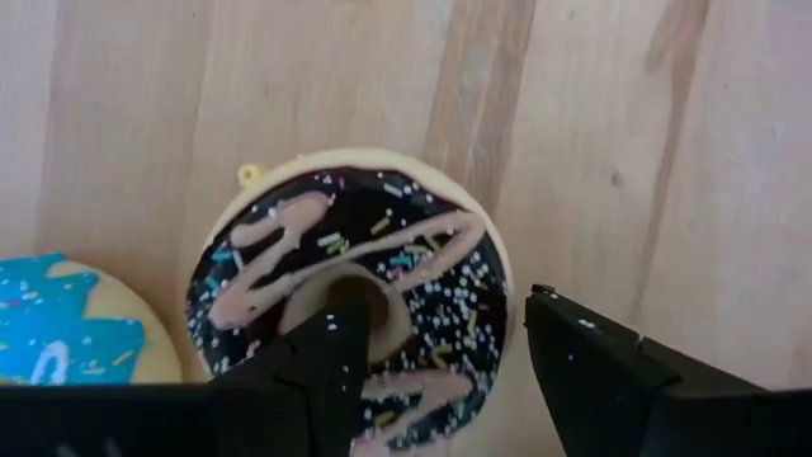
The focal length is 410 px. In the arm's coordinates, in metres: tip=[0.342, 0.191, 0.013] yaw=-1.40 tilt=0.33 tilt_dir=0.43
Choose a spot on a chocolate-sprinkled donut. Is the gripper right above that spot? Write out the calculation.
Chocolate-sprinkled donut: at (444, 302)
Going straight down, the gripper lands at: (448, 300)
Gap right in the image ~ -0.001 m
Gap up in the image ~ 0.002 m
Image right, in the arm's axes = (cos(yaw), sin(yaw)) = (cos(-1.40), sin(-1.40)) = (0.170, -0.985)
Image up, in the arm's axes = (-sin(yaw), cos(yaw)) = (0.985, 0.170)
Move = gap right * image right + gap up * image up = -0.001 * (0.170, -0.985) + 0.002 * (0.985, 0.170) = (0.002, 0.001) m
New position = tip + move = (0.342, 0.191) + (0.002, 0.001) = (0.344, 0.192) m
Distance to move = sqrt(0.002**2 + 0.001**2) = 0.002 m
Lined up (within 0.02 m)? 0.002 < 0.02, so yes
